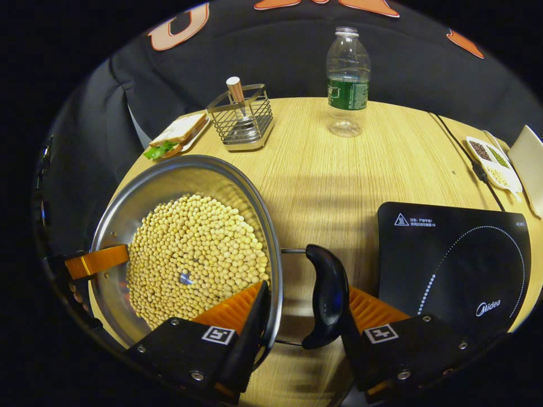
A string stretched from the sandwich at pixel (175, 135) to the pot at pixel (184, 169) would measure 21.0 cm.
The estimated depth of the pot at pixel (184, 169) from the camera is 17.4 cm.
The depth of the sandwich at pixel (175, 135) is 31.1 cm.
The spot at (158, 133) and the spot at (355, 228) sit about 75.5 cm from each other.
